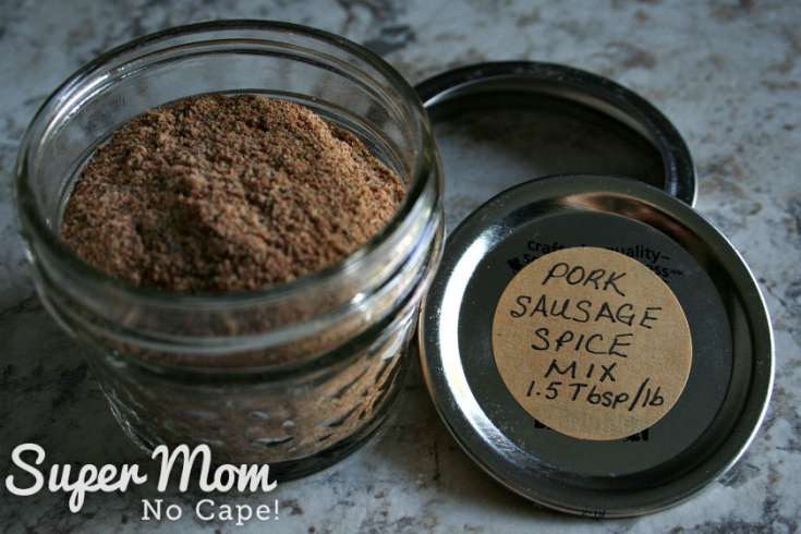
1. Can you tell how far the spot at [478, 45] is from the camera, in millimetres?
Its depth is about 355 mm.
2. Measured from the camera, is the glass mason jar at [271, 335] farther than the circular label at [591, 342]? Return a boolean.
False
3. in the picture how much farther away the metal jar lid at [698, 293] is than the brown spice powder at [228, 196]
[millimetres]
39 mm, approximately.
